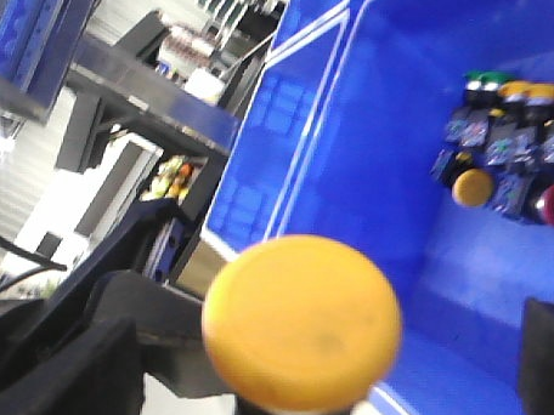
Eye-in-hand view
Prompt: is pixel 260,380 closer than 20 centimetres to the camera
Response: Yes

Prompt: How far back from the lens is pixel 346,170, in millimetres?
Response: 618 millimetres

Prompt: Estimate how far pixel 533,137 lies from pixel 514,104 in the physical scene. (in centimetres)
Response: 4.3 centimetres

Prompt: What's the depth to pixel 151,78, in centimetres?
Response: 112.9 centimetres

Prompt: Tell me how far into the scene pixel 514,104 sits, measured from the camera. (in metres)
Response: 0.488 metres

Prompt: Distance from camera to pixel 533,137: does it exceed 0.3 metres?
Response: Yes

